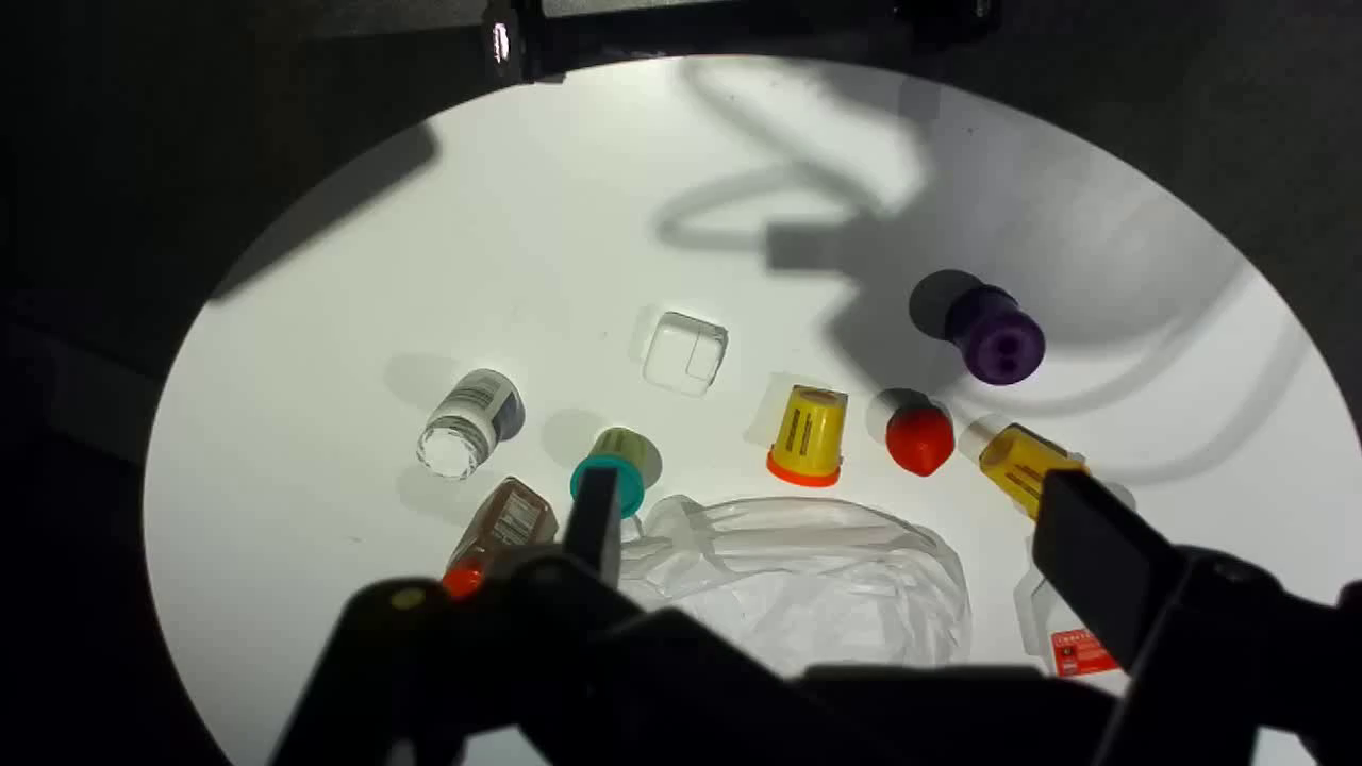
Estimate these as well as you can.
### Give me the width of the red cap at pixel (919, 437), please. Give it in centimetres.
4.3 centimetres.

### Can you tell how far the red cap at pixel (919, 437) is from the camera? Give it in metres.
0.508 metres.

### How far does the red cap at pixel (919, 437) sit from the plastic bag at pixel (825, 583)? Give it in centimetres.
16.0 centimetres.

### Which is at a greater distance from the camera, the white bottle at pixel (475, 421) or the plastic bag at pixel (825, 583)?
The plastic bag.

